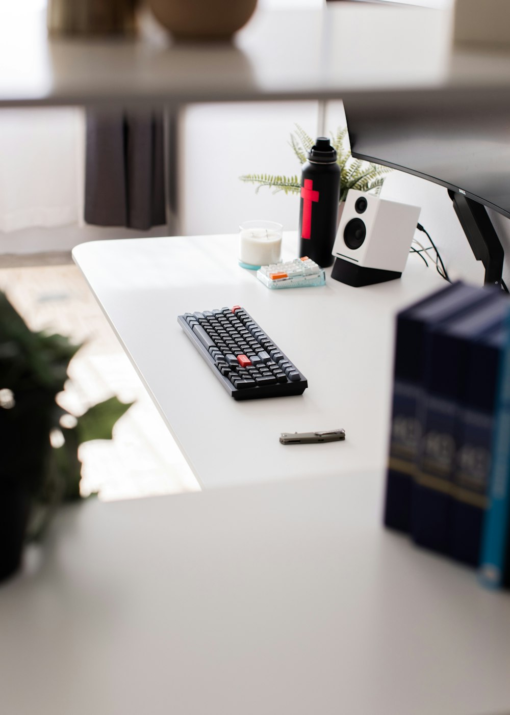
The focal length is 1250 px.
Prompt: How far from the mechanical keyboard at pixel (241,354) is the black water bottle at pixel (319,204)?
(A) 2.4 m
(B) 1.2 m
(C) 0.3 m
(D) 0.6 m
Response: (D)

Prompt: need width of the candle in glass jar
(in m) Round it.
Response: 0.1 m

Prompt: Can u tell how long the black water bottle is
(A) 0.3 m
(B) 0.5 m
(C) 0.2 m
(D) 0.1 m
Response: (A)

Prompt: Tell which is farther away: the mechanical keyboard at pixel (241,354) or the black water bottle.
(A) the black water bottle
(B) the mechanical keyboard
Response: (A)

